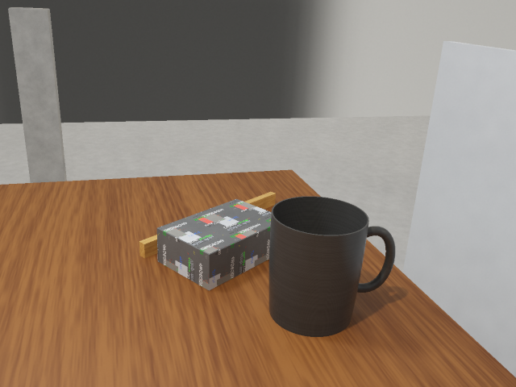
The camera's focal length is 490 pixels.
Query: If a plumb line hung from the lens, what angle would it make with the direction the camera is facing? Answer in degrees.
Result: Approximately 69 degrees.
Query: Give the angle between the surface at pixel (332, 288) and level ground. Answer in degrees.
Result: Approximately 88 degrees.
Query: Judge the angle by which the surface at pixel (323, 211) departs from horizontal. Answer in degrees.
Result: Approximately 90 degrees.
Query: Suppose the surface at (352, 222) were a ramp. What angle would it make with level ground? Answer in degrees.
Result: Approximately 90 degrees.
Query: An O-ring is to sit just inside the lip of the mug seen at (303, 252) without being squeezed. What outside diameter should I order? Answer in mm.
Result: Approximately 92 mm.
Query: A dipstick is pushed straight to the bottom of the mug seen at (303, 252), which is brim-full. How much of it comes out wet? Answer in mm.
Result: Approximately 106 mm.
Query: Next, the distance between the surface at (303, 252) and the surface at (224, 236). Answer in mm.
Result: Approximately 149 mm.
